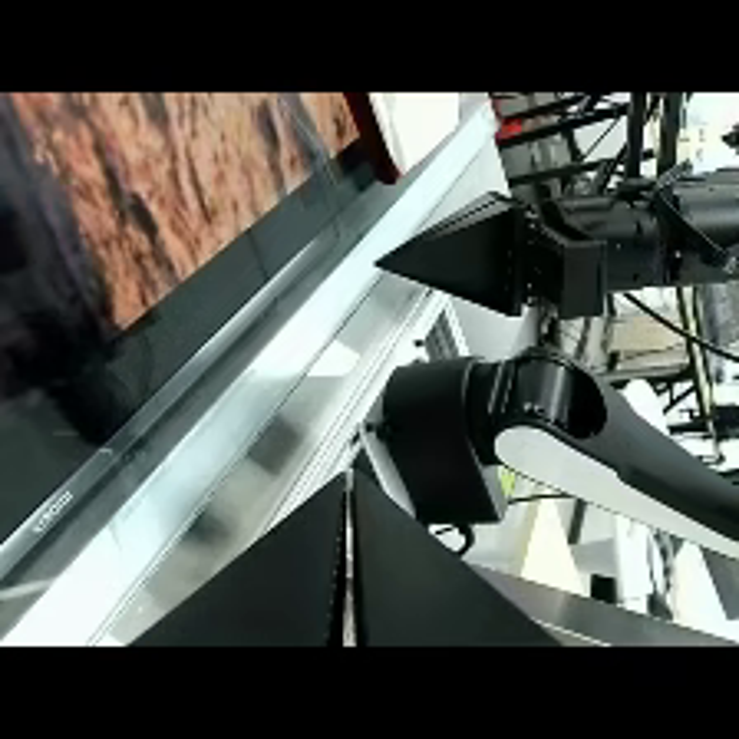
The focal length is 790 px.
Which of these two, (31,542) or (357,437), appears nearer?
(31,542)

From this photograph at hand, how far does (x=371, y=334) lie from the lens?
2.168 ft

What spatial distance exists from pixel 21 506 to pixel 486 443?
354mm

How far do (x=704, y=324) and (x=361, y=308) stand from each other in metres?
3.309

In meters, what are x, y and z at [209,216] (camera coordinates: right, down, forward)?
(-0.085, -0.104, 0.496)

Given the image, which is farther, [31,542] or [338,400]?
[338,400]

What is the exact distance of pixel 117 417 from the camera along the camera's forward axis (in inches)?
16.43

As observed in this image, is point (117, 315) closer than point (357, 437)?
Yes

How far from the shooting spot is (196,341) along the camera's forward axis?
0.477m

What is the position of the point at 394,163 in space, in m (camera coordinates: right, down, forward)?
(0.044, -0.196, 0.710)

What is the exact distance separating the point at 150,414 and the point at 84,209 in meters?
0.114

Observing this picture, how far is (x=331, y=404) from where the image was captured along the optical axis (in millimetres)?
592

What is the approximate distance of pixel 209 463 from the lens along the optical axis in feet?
1.548

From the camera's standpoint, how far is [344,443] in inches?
23.48

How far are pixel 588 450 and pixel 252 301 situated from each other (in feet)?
0.820

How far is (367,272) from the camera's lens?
0.668 metres

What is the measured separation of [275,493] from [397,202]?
331 mm

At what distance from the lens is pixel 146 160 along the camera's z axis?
45.2 cm

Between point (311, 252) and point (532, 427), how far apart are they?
0.208 meters

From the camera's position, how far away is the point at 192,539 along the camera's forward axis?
1.488 ft

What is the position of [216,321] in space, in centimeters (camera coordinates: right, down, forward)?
(-8.0, -3.8, 49.4)
